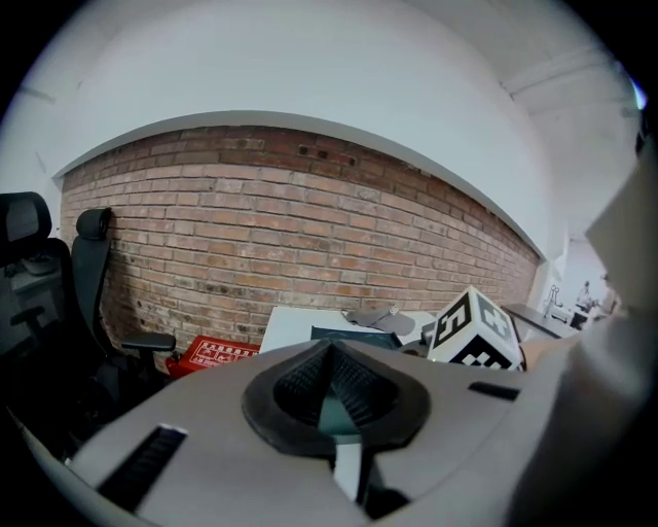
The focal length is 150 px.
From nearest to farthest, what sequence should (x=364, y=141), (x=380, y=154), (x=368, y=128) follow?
1. (x=368, y=128)
2. (x=364, y=141)
3. (x=380, y=154)

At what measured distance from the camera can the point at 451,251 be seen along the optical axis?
0.727 meters

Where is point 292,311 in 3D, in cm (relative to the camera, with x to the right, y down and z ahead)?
(-14.8, 19.4, 60.7)

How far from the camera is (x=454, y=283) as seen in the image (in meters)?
0.781

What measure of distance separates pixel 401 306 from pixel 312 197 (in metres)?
0.663

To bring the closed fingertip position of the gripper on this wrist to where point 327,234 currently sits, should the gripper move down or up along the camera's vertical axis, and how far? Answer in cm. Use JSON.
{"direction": "up", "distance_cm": 16.9}

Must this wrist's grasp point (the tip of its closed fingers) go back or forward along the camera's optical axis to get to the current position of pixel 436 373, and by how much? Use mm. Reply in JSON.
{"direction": "back", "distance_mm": 58}

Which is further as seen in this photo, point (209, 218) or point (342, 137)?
point (209, 218)

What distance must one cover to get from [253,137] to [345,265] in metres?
0.637

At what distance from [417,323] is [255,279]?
74.9cm

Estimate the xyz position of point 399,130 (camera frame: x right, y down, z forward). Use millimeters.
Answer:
(248, -471, 418)

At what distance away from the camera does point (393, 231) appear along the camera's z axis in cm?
64.2

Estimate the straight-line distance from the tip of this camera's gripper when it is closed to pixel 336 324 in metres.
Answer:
0.495

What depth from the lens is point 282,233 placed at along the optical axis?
0.569 metres

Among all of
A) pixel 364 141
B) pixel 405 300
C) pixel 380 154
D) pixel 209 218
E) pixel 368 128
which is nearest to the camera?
pixel 368 128

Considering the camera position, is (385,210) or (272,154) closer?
(272,154)

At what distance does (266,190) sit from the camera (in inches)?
20.72

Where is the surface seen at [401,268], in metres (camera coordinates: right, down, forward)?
(0.341, 0.021, 0.688)

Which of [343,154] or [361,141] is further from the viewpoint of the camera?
[343,154]

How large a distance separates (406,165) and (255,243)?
727 mm

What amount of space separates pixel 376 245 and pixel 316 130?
1.653 ft

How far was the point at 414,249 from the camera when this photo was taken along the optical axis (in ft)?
2.231

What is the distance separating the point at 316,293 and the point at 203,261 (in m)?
0.493

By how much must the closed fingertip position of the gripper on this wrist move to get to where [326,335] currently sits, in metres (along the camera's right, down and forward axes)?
(-0.014, 0.132, 0.273)

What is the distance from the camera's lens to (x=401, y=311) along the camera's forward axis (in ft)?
2.432

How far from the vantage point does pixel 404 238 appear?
659 millimetres

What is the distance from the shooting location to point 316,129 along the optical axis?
437 mm
